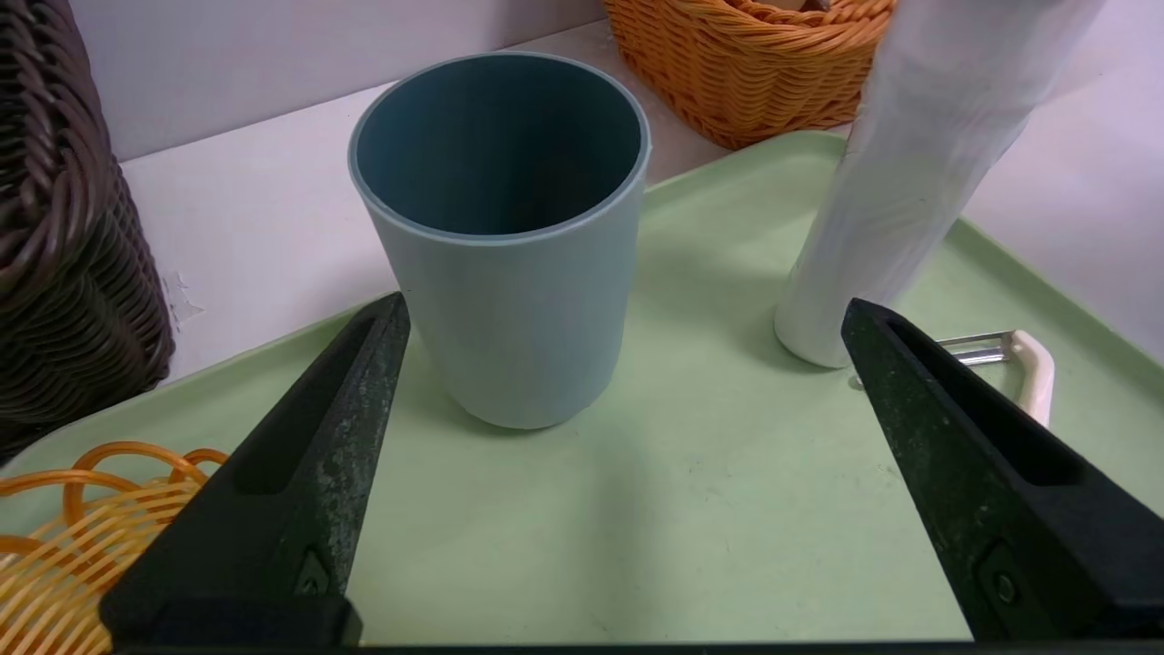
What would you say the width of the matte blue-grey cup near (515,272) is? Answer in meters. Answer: 0.066
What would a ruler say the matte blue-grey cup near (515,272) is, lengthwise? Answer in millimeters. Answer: 113
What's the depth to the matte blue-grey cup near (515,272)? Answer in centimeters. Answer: 12.9
